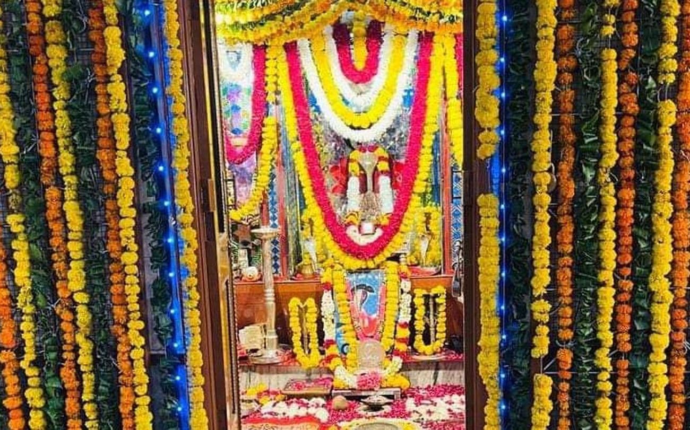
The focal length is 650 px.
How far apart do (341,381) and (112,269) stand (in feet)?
7.61

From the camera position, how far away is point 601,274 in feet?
7.55

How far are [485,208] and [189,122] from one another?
114 centimetres

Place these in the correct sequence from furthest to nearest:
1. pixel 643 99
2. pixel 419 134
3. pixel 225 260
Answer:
pixel 419 134
pixel 225 260
pixel 643 99

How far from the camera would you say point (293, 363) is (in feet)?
15.0

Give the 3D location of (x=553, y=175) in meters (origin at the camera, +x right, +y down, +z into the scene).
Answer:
(0.74, -0.14, 2.29)

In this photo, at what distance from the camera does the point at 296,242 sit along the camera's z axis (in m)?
4.81

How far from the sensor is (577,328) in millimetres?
2359

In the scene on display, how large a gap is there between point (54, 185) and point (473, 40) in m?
1.61

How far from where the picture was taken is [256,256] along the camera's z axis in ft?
15.8

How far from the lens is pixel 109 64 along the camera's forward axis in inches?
89.1

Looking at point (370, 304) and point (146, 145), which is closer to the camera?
point (146, 145)

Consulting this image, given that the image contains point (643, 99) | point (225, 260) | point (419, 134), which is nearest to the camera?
point (643, 99)

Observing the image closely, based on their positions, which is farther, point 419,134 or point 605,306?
point 419,134

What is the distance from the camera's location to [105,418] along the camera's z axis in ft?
8.16

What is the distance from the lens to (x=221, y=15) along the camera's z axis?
14.4 feet

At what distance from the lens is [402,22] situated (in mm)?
4305

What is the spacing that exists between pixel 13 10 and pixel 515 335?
2.15 meters

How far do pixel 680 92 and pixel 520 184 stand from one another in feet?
2.01

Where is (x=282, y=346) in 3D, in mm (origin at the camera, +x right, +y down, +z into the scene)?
(-467, 976, 4797)

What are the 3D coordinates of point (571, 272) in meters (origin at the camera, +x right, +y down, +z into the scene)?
(0.82, 0.21, 2.33)

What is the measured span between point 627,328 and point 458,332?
8.02ft
